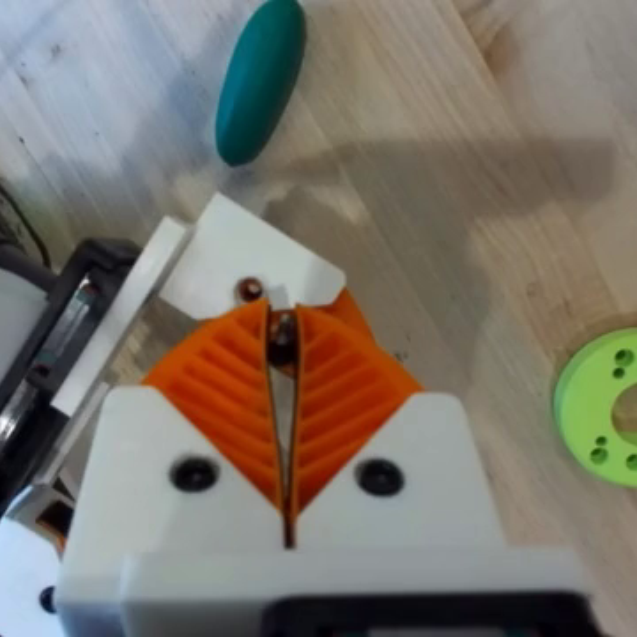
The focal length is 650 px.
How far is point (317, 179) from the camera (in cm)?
37.0
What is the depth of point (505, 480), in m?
0.392
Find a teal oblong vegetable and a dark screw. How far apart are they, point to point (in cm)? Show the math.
Teal oblong vegetable: at (264, 69), depth: about 33.1 cm
Dark screw: at (377, 471), depth: about 11.8 cm
Difference across the image: about 15.4 cm
Depth difference = 33.1 - 11.8 = 21.3 cm
Straight-line distance = sqrt(difference across the image^2 + depth difference^2) = sqrt(15.4^2 + 21.3^2) = 26.3 cm
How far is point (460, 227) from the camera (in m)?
0.364
